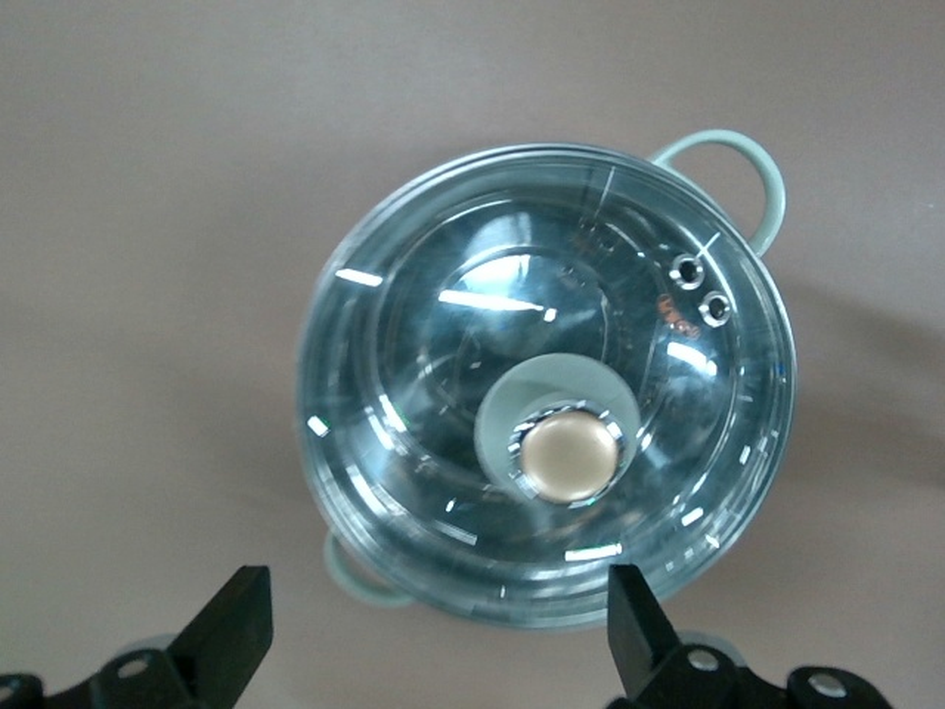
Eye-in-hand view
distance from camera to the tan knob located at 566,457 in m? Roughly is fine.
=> 0.22 meters.
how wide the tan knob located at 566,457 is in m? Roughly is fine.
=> 0.04 meters.
